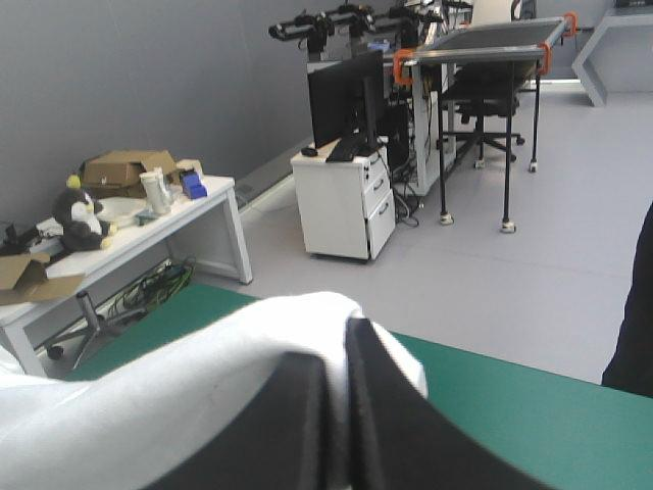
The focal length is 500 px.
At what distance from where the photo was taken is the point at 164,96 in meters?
2.789

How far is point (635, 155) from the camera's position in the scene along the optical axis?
3540 mm

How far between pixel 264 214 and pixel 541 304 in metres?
1.846

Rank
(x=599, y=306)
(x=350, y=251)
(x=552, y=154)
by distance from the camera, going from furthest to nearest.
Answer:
(x=552, y=154) > (x=350, y=251) > (x=599, y=306)

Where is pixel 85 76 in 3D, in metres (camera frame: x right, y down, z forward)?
(-1.112, -0.673, 2.356)

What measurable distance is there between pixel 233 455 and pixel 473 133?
12.522ft

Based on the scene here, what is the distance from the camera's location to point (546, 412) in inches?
30.45

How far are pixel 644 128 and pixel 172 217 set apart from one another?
12.151 ft

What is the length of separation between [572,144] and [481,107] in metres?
1.034

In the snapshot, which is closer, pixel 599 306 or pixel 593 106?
pixel 599 306

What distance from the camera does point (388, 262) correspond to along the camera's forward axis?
105.98 inches

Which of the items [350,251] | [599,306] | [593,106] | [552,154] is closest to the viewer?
[599,306]

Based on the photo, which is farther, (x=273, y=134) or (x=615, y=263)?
(x=273, y=134)

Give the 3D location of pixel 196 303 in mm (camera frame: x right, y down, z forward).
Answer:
(-294, 188, 1154)

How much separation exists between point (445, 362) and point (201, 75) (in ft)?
8.457

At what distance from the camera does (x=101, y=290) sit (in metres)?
2.481

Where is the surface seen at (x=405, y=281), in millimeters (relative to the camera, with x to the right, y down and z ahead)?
(400, 298, 2511)

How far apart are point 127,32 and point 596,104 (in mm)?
3884

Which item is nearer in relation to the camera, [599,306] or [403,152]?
[599,306]

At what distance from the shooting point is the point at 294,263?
9.167 feet

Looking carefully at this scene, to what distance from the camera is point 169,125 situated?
2.863 m

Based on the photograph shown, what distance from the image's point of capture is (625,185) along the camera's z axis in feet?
10.339

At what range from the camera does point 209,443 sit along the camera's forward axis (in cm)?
7.2
